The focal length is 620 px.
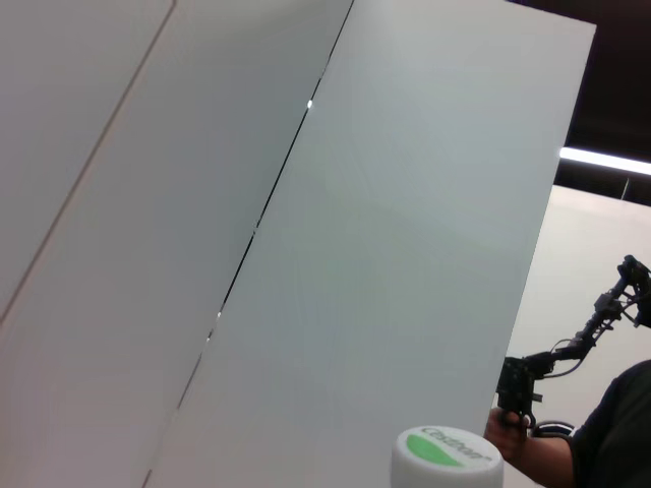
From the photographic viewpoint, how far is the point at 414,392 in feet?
2.763

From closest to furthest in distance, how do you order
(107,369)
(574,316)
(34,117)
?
(34,117) → (107,369) → (574,316)

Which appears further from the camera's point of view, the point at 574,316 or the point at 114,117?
the point at 574,316

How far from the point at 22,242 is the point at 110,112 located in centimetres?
13.9

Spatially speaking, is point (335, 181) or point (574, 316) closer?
point (335, 181)

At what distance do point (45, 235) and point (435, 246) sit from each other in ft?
1.827

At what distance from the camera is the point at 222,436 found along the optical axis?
33.44 inches

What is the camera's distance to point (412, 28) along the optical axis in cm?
102.6

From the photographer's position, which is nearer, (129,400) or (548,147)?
(129,400)

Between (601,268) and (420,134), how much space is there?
7.629 ft

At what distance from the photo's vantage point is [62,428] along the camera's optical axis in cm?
62.5

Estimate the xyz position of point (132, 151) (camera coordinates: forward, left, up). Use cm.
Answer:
(59.6, 17.8, 9.0)

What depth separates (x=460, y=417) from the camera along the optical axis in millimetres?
826

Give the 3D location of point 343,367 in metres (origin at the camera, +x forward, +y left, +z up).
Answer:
(0.864, -0.035, -0.170)

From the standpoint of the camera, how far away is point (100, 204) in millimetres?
573

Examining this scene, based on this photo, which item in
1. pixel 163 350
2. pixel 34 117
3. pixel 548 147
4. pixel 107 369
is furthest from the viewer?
pixel 548 147

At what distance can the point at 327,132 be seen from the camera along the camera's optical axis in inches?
38.63

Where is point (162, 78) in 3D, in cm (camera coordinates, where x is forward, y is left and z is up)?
(61.0, 15.3, 16.4)

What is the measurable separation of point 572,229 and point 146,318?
2.753m

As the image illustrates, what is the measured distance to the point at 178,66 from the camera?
24.83 inches

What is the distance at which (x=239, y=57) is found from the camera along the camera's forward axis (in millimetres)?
745

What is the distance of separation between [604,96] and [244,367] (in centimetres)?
342.6

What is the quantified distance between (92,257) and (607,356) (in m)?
2.625
